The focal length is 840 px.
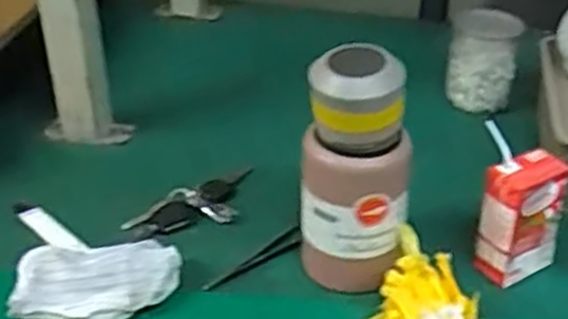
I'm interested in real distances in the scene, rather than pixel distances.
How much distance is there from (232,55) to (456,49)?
0.265 metres

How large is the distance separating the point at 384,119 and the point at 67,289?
285 mm

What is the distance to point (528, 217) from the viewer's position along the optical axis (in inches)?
27.78

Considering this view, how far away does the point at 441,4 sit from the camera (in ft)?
4.115

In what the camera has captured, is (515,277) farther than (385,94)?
Yes

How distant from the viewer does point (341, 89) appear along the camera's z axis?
0.623 meters

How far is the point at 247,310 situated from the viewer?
0.701 m

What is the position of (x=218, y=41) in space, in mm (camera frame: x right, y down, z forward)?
(-79, -144, 1055)

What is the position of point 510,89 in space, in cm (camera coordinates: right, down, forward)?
(26.8, -8.4, 96.9)

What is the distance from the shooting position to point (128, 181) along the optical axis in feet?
2.761

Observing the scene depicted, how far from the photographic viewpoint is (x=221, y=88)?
970mm

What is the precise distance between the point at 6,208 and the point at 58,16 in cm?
19.0

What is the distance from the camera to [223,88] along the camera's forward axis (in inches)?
38.23

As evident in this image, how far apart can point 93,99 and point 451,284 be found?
0.428 meters

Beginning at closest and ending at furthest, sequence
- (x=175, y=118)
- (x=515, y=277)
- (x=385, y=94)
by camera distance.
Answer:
1. (x=385, y=94)
2. (x=515, y=277)
3. (x=175, y=118)

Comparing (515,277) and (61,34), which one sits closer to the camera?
(515,277)

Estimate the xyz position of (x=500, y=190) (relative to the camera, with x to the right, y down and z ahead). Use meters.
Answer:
(0.181, 0.026, 0.683)

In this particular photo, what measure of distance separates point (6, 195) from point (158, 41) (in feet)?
1.078

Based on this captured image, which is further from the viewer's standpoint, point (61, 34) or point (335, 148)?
point (61, 34)

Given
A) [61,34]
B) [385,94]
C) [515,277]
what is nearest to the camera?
[385,94]

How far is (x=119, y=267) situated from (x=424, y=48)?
488mm

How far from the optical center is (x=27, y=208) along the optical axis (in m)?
0.795

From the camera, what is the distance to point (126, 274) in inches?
27.26
